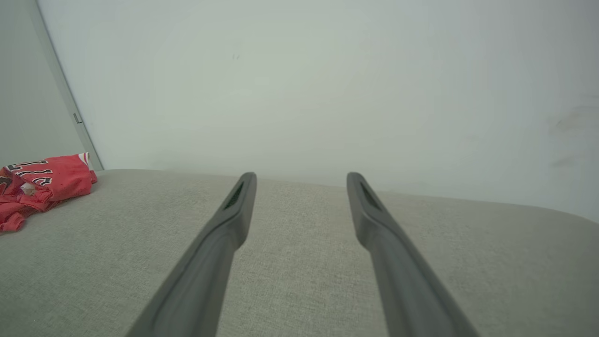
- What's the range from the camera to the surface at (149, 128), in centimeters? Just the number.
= 72.1
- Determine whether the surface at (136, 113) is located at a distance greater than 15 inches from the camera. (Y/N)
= Y
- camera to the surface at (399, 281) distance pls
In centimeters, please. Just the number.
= 6.1
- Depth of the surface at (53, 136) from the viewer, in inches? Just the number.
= 27.8
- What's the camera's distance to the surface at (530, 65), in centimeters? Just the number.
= 42.3
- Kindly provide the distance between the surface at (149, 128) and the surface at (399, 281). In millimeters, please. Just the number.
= 844
